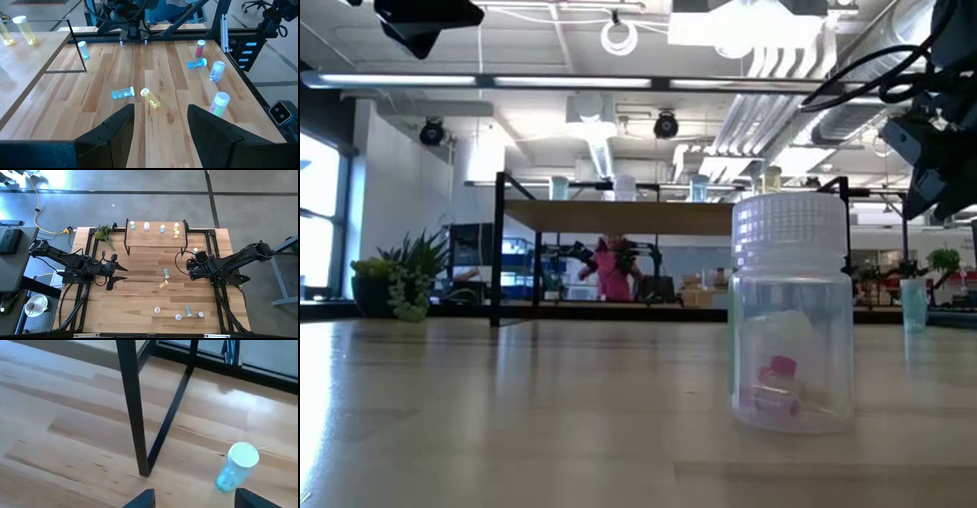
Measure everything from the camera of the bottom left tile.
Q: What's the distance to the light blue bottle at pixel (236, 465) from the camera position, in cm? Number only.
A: 19.8
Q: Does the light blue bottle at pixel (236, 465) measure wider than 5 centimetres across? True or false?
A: false
